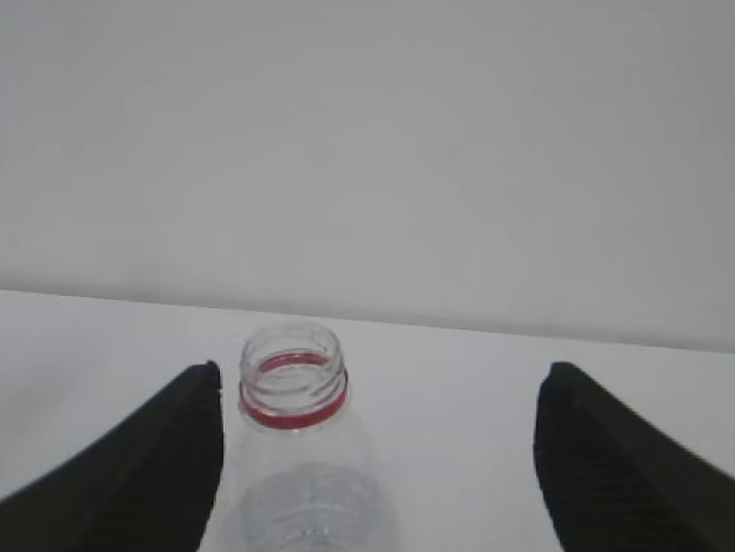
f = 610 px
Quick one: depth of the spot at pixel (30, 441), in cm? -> It's 45.1cm away.
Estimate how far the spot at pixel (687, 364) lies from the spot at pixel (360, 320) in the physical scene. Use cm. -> About 29.0cm, straight-line.
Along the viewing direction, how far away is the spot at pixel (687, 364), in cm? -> Estimated at 51.5cm.
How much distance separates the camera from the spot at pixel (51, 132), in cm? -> Around 54.2cm.
